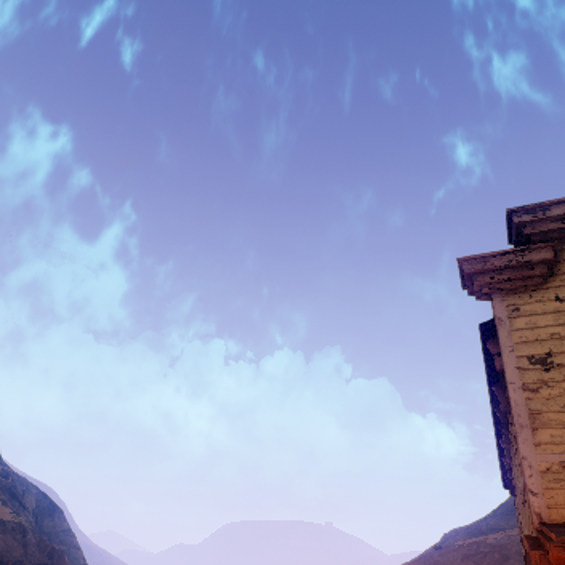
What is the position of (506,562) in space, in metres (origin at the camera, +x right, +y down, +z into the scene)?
(15.67, 20.03, 36.87)

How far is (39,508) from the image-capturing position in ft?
156

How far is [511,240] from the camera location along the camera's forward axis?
9.19 metres

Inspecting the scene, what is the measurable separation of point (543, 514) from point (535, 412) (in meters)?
1.32

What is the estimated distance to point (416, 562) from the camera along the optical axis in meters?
43.6

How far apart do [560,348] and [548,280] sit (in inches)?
44.9

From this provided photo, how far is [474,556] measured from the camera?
3938 cm

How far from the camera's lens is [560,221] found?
838 centimetres

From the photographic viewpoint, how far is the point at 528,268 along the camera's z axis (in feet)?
26.7

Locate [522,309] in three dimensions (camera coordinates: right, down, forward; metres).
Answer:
(3.54, 0.45, 8.01)

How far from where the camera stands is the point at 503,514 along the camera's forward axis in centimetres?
5228

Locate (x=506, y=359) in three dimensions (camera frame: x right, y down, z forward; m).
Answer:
(3.18, 1.14, 7.64)

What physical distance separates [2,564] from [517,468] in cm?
3188

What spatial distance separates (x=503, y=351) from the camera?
7718 mm

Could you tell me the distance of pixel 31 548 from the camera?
1237 inches
